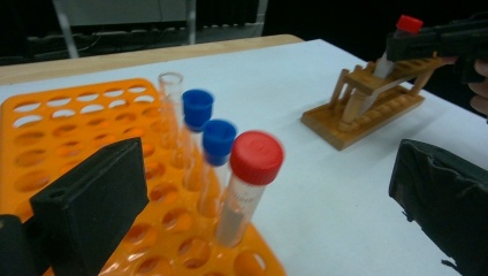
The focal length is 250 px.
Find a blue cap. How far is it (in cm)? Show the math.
Location: (219, 129)
Opposite edges: (219, 120), (219, 165)
Apparent span = 165 - 120 = 45 px
Actual span ~ 2.1 cm
Depth = focal length * actual span / apparent span = 250 * 2.1 / 45 = 11.7 cm
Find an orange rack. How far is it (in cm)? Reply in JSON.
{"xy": [60, 123], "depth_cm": 19.7}
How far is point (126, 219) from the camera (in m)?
0.07
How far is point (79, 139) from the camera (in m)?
0.19
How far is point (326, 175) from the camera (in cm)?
26.6
